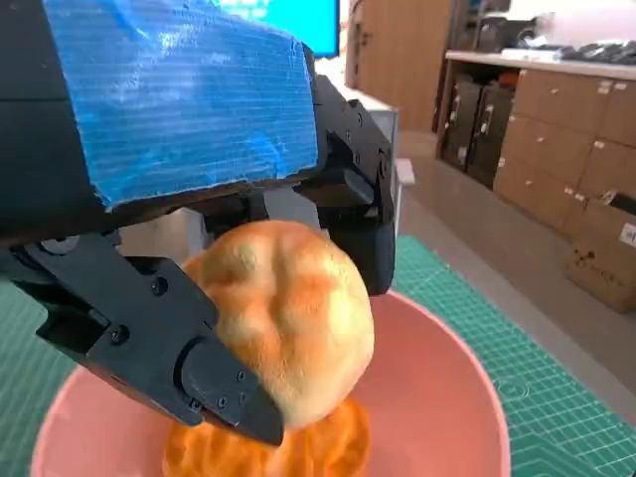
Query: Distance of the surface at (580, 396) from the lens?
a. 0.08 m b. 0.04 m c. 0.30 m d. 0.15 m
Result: c
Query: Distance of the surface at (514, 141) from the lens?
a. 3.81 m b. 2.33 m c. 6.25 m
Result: b
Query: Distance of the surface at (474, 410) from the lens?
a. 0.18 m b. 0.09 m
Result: a
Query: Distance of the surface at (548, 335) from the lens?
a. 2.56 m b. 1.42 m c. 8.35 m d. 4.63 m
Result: b
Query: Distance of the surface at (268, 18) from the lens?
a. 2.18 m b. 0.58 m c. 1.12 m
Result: c
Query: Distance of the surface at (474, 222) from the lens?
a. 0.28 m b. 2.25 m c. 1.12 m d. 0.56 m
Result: b
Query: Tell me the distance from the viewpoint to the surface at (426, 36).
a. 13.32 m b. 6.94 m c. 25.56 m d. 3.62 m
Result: d
